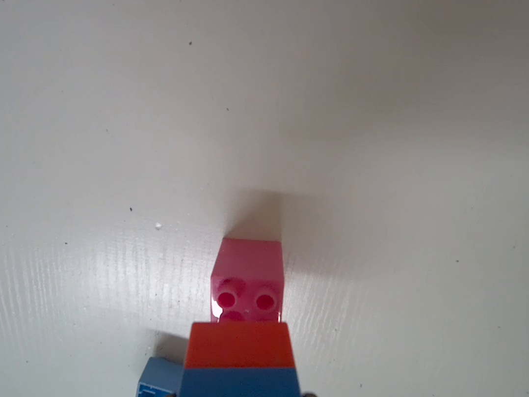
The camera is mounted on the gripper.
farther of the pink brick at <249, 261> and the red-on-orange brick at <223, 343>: pink brick
